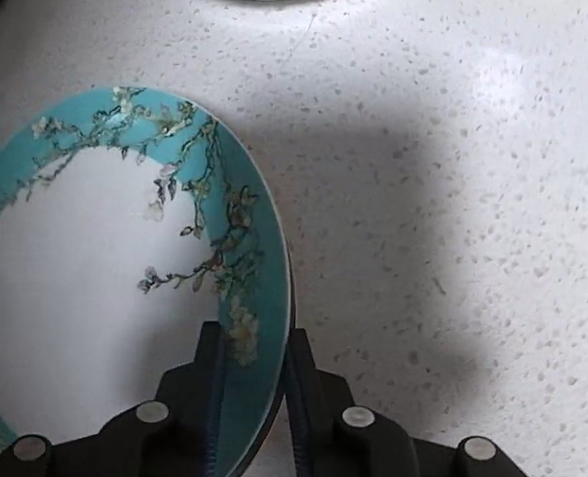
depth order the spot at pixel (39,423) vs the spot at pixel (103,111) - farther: The spot at pixel (103,111).
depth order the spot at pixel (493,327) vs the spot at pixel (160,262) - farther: The spot at pixel (160,262).
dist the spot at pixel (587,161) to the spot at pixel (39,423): 28.1 centimetres.
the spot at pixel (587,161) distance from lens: 14.8 centimetres.
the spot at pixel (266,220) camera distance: 13.9 centimetres.
